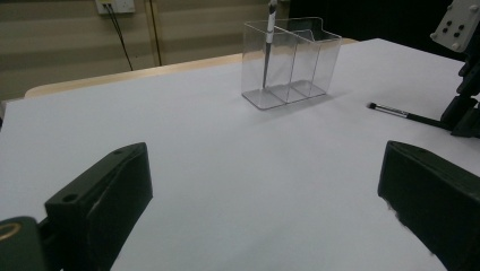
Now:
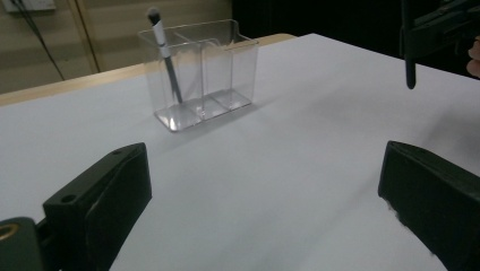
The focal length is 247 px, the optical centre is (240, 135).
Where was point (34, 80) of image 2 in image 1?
[109, 73]
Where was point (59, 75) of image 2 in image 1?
[130, 68]
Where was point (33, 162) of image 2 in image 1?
[155, 121]
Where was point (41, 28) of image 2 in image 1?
[122, 28]
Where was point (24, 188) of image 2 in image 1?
[153, 137]
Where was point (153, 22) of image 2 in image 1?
[270, 11]
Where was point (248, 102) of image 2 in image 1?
[323, 92]
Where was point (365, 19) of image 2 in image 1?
[431, 28]
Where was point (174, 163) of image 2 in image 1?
[267, 132]
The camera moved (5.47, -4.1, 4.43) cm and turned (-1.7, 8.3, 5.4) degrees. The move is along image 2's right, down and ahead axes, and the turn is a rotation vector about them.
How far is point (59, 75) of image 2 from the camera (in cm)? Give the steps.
Same point in image 1: (130, 68)
Lens distortion: small
Corrected for the turn = (130, 68) rotated by (1.7, -8.3, -5.4) degrees = (76, 68)
Parallax in x = 76 - 59 = 17 px
Pixels from centre = 76 - 240 = -164 px
Depth = (focal length · move right - pixels from centre · move ahead) / parallax = (247 · 5.47 - (-164) · 4.43) / 17 = (1351.09 - (-726.52)) / 17 = 2077.61 / 17 = 122.2 cm
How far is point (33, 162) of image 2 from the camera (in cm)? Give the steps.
Same point in image 1: (155, 121)
Lens distortion: small
Corrected for the turn = (155, 121) rotated by (1.7, -8.3, -5.4) degrees = (111, 123)
Parallax in x = 111 - 33 = 78 px
Pixels from centre = 111 - 240 = -129 px
Depth = (focal length · move right - pixels from centre · move ahead) / parallax = (247 · 5.47 - (-129) · 4.43) / 78 = (1351.09 - (-571.47)) / 78 = 1922.56 / 78 = 24.6 cm
